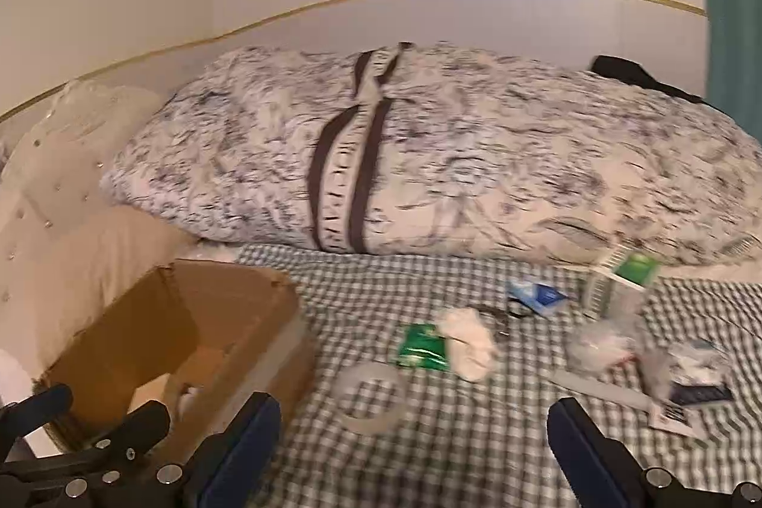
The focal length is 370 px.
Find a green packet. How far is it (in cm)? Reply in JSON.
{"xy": [425, 346], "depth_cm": 43.3}
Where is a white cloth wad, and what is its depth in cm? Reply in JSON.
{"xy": [472, 344], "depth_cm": 41.9}
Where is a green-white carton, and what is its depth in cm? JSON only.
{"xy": [621, 280], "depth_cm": 40.9}
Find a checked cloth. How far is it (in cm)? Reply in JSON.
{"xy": [446, 494], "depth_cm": 30.2}
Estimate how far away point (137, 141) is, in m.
0.70
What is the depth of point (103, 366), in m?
0.32
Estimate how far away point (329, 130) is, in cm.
62.5
